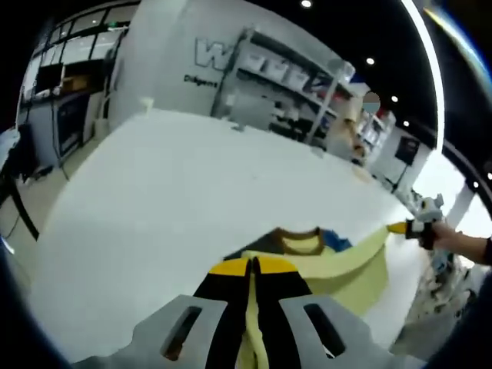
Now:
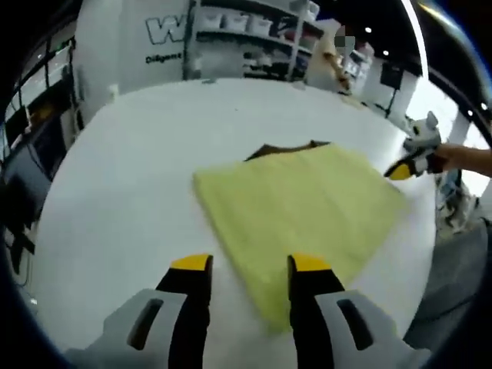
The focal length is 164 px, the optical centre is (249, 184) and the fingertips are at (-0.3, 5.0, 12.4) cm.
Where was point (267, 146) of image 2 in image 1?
[280, 229]
